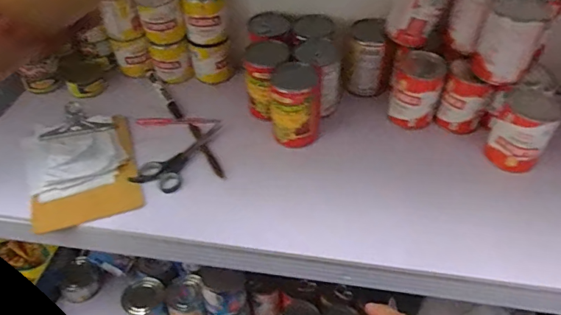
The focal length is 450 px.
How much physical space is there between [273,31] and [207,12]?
0.112 m

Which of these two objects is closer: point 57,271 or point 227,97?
point 227,97

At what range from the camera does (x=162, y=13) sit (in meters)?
0.719

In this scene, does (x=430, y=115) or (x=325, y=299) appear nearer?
(x=430, y=115)

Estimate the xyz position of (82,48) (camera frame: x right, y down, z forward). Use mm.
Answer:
(-352, -195, 797)

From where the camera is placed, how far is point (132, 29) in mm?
763

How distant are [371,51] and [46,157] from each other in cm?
52.2

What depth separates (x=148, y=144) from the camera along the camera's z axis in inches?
27.31

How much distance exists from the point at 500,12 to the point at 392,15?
16.1cm

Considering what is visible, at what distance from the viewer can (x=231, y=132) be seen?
718mm

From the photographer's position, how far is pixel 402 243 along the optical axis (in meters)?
0.745

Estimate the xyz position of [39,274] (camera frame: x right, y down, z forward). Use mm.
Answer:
(-491, 238, 911)

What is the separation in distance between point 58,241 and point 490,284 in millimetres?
566

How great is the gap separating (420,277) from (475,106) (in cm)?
28.0

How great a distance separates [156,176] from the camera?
0.654 meters

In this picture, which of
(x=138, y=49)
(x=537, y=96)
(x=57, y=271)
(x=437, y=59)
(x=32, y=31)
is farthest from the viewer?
(x=57, y=271)

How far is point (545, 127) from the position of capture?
1.949ft

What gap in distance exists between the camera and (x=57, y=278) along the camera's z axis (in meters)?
0.938

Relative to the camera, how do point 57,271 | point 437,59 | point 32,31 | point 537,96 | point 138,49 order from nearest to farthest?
point 32,31, point 537,96, point 437,59, point 138,49, point 57,271

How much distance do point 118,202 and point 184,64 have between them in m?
0.297

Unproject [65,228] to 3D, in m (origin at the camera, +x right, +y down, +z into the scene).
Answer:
(-0.282, 0.093, 0.587)

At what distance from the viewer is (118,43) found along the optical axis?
774mm
